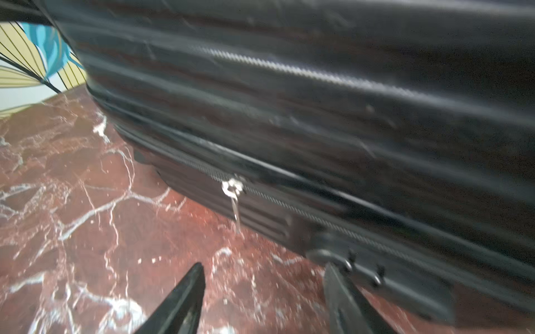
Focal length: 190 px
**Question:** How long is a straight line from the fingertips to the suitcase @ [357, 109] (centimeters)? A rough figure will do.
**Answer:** 8 cm

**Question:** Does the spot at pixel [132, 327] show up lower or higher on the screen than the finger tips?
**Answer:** lower

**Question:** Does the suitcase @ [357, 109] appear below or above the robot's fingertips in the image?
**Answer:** above

